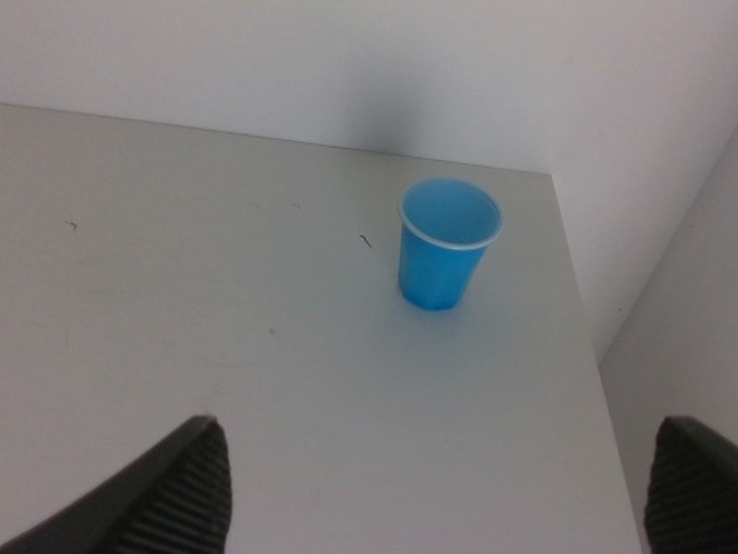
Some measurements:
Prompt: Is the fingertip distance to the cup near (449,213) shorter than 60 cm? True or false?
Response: true

